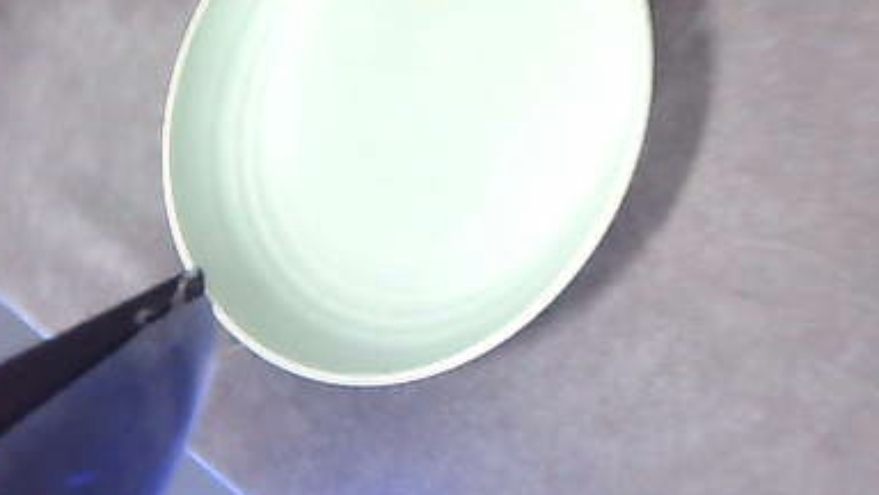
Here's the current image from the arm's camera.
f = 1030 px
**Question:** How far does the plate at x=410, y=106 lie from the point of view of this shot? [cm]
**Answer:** 37.9 centimetres

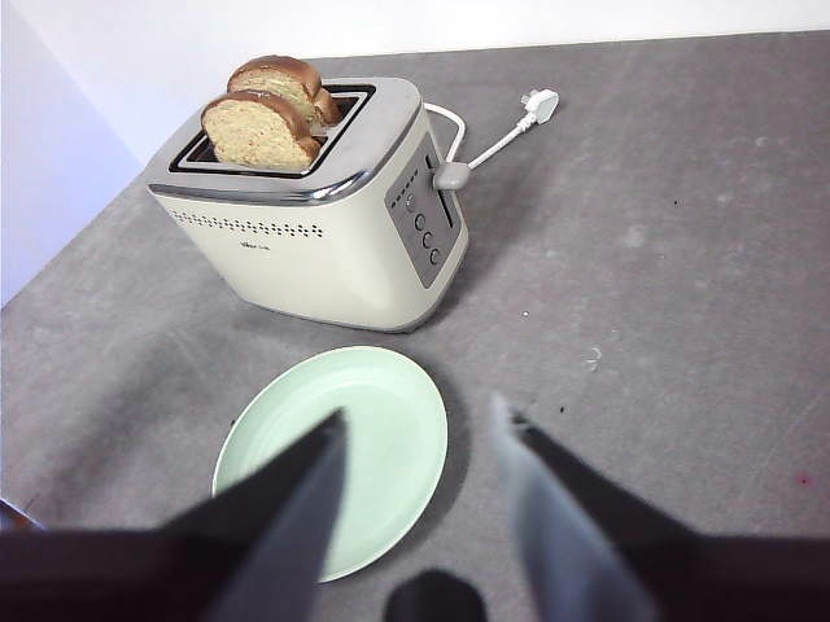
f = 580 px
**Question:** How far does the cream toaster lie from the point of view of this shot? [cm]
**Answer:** 42.8 centimetres

